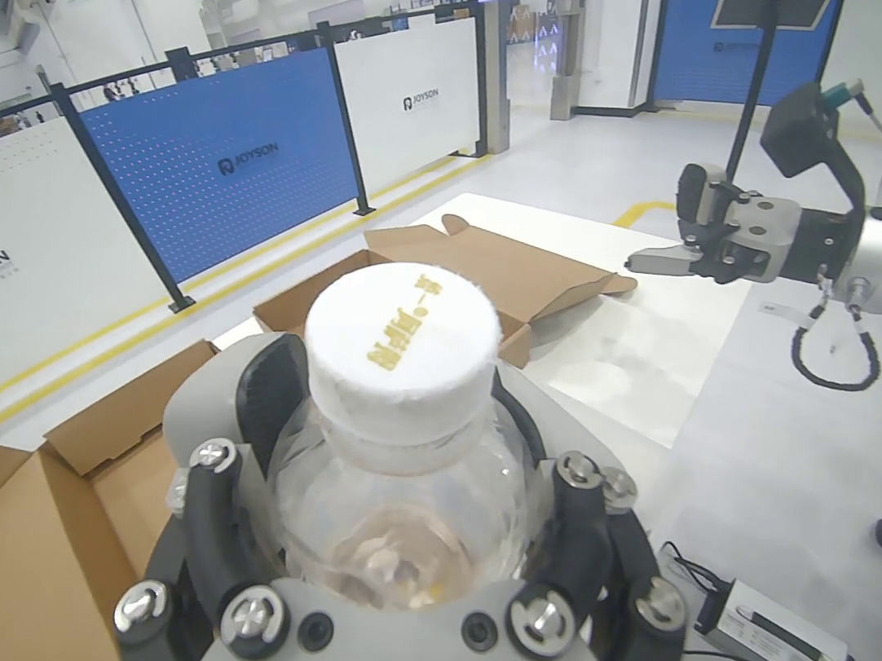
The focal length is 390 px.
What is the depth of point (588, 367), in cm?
48.6
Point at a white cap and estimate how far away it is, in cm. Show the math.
Position in the image: (403, 340)
Edge pixels: (305, 340), (493, 367)
Size in the image = √((493 - 305)² + (367 - 340)²) = 190 px
Real size ≈ 3.8 cm
Depth = focal length × real size / size in the image = 390 × 3.8 / 190 = 7.8 cm
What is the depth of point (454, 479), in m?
0.09
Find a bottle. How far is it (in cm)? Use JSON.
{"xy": [407, 499], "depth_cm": 8.9}
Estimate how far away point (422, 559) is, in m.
0.09
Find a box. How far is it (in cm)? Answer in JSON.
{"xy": [530, 284], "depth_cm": 56.5}
